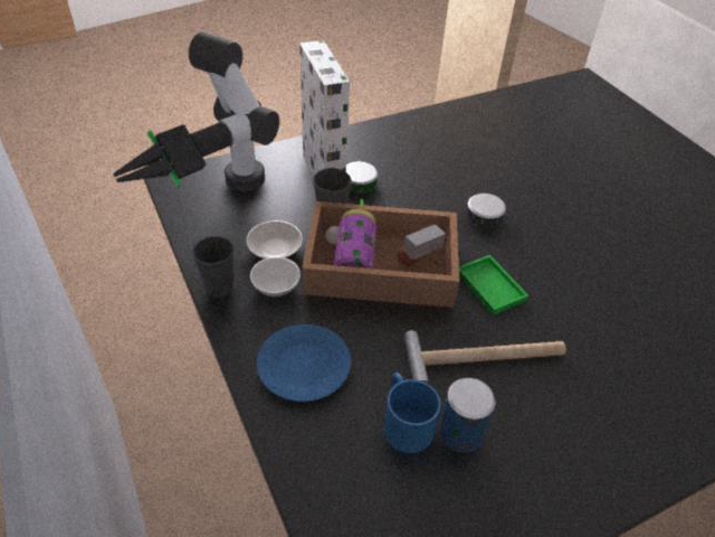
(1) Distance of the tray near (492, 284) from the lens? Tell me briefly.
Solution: That's 1.31 m.
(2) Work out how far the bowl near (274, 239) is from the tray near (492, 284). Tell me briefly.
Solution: Straight line: 0.47 m.
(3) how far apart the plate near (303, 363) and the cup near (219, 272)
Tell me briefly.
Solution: I'd say 0.23 m.
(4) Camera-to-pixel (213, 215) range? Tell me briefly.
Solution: Close to 1.43 m.
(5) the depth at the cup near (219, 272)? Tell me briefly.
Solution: The camera is 1.20 m from the cup near (219, 272).
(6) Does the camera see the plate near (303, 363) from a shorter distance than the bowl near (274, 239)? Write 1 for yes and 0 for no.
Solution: 1
